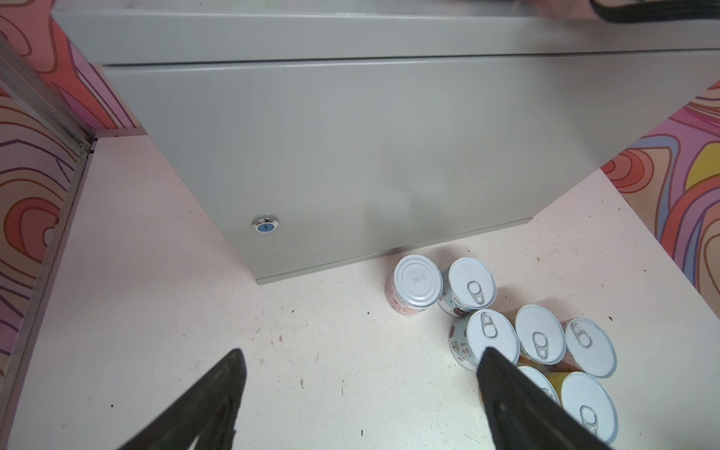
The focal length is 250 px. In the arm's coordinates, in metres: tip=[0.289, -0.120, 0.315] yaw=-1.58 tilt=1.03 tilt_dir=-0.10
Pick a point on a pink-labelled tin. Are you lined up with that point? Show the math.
Pink-labelled tin: at (416, 282)
Going straight down, the gripper lands at: (327, 382)
Gap right in the picture ≈ 0.120 m
Gap up in the picture ≈ 0.116 m
Picture right, in the arm's axes = (cos(yaw), sin(yaw)) = (cos(-1.58), sin(-1.58)) = (-0.009, -1.000)
Picture up, in the arm's axes = (-sin(yaw), cos(yaw)) = (1.000, -0.009)
Move = gap right × picture right + gap up × picture up = 0.120 × (-0.009, -1.000) + 0.116 × (1.000, -0.009) = (0.115, -0.121) m
Goal = tip + move = (0.289, -0.120) + (0.115, -0.121) = (0.404, -0.241) m
Length of the move = √(0.115² + (-0.121)²) = 0.167 m
Lined up (within 0.02 m)? 0.167 ≥ 0.02, so no
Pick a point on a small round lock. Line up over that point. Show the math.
Small round lock: at (265, 225)
Going straight down, the gripper lands at: (327, 382)
Gap right in the picture ≈ -0.078 m
Gap up in the picture ≈ 0.126 m
Picture right, in the arm's axes = (cos(yaw), sin(yaw)) = (cos(-1.58), sin(-1.58)) = (-0.009, -1.000)
Picture up, in the arm's axes = (-sin(yaw), cos(yaw)) = (1.000, -0.009)
Move = gap right × picture right + gap up × picture up = -0.078 × (-0.009, -1.000) + 0.126 × (1.000, -0.009) = (0.127, 0.077) m
Goal = tip + move = (0.289, -0.120) + (0.127, 0.077) = (0.416, -0.043) m
Length of the move = √(0.127² + 0.077²) = 0.149 m
Lined up before the move (within 0.02 m)? 0.149 ≥ 0.02, so no
